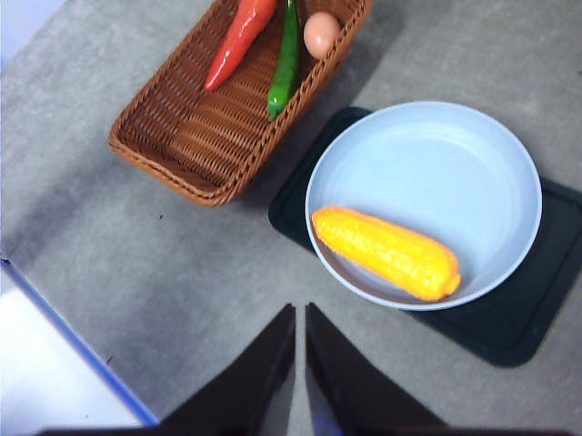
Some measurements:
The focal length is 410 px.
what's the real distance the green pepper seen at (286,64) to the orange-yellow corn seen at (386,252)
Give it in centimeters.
25.3
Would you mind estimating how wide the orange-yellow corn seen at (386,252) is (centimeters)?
4.5
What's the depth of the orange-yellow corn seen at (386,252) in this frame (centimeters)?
33.2
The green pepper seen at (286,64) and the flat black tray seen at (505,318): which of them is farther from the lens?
green pepper
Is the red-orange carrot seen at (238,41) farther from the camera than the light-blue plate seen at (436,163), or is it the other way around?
red-orange carrot
